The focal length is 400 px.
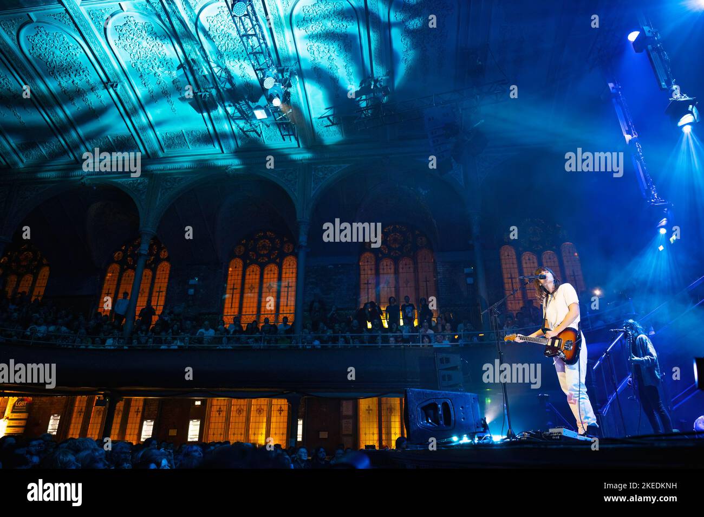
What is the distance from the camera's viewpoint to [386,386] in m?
11.2

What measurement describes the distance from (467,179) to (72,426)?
17222 millimetres

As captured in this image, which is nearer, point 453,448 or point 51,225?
point 453,448

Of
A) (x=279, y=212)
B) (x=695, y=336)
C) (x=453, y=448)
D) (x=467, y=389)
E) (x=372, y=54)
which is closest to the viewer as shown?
(x=453, y=448)

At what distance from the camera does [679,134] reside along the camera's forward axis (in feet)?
35.1

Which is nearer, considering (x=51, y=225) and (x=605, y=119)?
(x=605, y=119)

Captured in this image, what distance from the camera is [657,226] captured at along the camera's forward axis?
1027 cm

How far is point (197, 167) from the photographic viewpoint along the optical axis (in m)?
15.3

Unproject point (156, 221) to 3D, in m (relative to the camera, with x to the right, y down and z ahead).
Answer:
(-7.15, -1.34, 14.73)

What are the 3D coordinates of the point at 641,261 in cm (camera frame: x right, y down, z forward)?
(901, 9, 1255)

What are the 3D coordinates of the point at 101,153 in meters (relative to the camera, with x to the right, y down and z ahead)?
(-9.88, -4.13, 15.91)

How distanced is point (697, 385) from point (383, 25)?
12578mm

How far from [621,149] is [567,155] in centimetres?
153

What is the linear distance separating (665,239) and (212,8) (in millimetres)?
14434

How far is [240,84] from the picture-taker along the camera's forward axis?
1355 cm

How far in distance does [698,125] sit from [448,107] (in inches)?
248

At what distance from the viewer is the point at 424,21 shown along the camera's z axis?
12172 millimetres

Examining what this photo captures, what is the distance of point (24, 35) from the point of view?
13328mm

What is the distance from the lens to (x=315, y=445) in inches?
551

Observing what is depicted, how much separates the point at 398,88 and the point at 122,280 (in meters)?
14.2

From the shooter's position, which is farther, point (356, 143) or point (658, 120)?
point (356, 143)

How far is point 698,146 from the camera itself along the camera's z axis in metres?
10.1

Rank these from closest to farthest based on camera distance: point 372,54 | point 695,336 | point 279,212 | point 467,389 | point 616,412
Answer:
1. point 695,336
2. point 616,412
3. point 467,389
4. point 372,54
5. point 279,212
